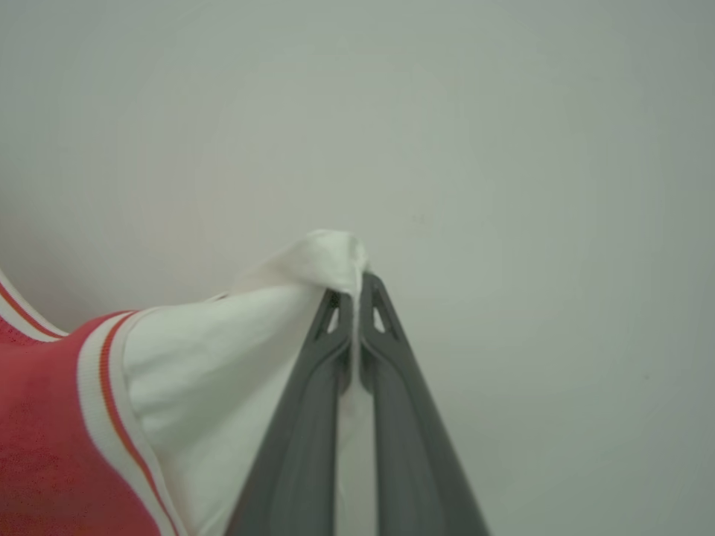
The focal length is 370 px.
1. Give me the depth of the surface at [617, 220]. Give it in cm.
23.5 centimeters.
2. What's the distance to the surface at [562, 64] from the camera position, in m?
0.221 meters.
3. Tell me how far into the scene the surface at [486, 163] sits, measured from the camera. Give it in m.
0.239 meters.
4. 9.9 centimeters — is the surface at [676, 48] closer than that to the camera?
Nope.
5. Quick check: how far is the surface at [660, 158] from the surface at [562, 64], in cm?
8.5 centimeters.
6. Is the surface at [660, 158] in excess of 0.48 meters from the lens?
Nope.
